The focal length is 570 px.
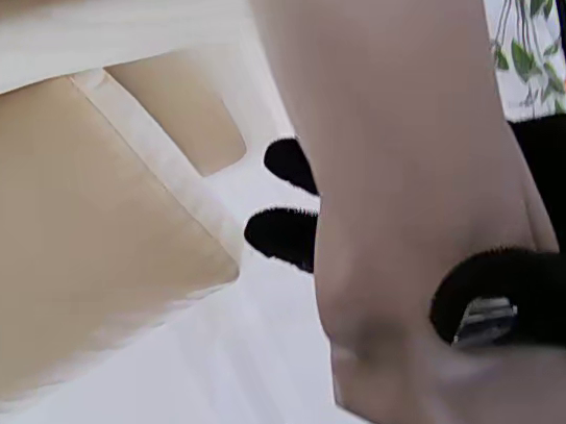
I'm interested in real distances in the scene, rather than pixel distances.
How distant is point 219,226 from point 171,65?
155 mm

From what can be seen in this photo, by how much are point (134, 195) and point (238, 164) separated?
0.107m

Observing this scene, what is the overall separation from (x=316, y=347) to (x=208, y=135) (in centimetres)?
22.3

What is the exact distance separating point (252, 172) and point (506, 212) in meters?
0.417

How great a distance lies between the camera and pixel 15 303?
42.4cm

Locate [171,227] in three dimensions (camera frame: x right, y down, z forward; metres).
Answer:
(-0.092, 0.015, 0.495)

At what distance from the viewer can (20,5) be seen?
47.3 cm

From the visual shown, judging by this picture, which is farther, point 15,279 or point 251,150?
point 251,150

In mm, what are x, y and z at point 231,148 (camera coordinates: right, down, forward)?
(-46, -58, 556)

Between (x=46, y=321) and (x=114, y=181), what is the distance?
0.398 feet

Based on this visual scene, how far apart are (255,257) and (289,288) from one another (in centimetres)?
4.4

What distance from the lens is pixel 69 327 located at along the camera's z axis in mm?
439

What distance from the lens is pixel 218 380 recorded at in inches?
19.11

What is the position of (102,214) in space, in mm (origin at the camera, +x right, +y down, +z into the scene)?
(-141, 3, 472)

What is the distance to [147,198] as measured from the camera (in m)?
0.491

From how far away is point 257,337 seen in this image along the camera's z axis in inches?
20.30

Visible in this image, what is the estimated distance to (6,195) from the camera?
43.9cm

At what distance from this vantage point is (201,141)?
0.538m

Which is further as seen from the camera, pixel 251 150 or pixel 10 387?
pixel 251 150

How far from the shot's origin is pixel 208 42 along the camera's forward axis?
1.888 ft

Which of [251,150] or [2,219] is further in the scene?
[251,150]
